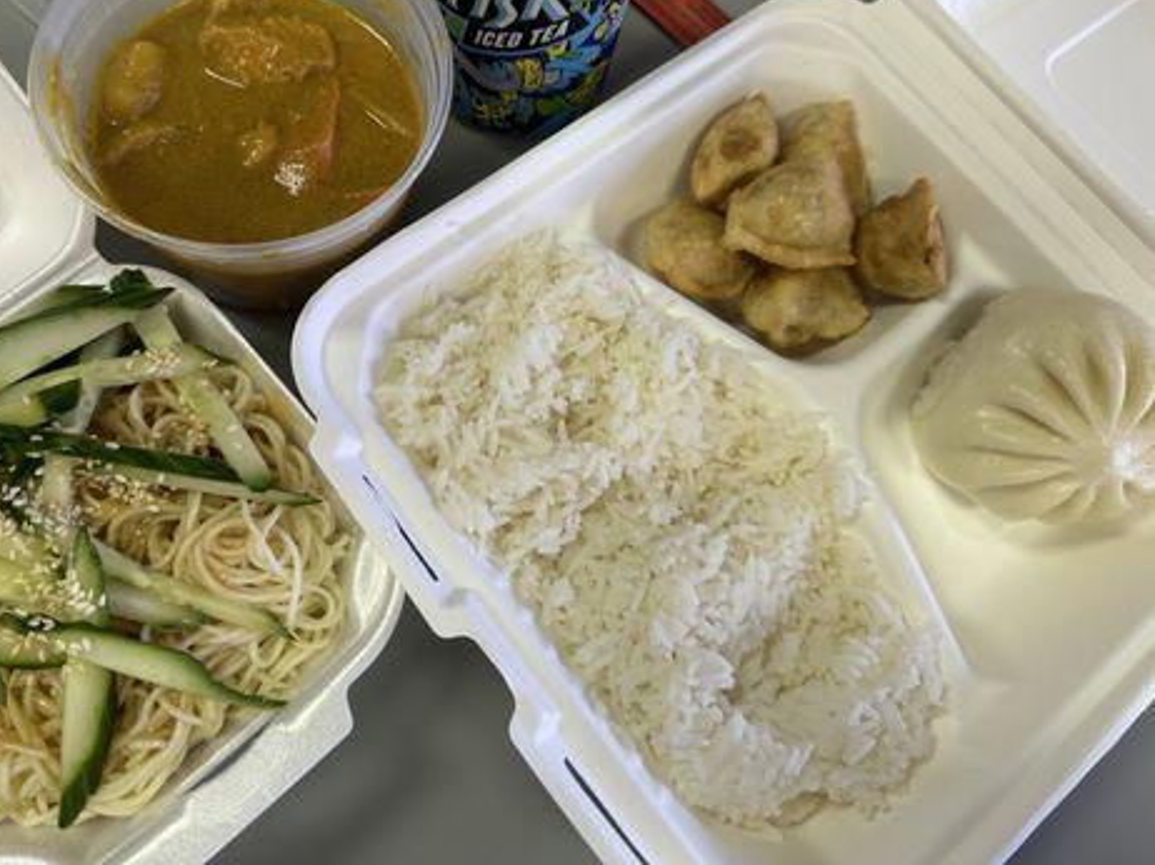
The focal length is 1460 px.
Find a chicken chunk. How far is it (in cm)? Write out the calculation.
Location: (266, 51)
Edge pixels: (201, 48), (333, 48)
Size in pixels = 333 − 201 = 132 px
True size ≈ 3.7 cm
Depth = focal length × true size ÷ size in pixels = 1460 × 3.7 ÷ 132 = 40.9 cm
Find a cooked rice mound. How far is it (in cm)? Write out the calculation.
Location: (671, 533)
Edge pixels: (461, 288), (886, 798)
Size in pixels = √((886 − 461)² + (798 − 288)²) = 664 px
True size ≈ 17.5 cm
Depth = focal length × true size ÷ size in pixels = 1460 × 17.5 ÷ 664 = 38.5 cm
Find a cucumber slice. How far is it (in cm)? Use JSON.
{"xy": [146, 463], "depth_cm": 38.1}
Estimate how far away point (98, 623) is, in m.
0.368
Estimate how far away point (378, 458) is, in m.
0.370
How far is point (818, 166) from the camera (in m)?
0.404
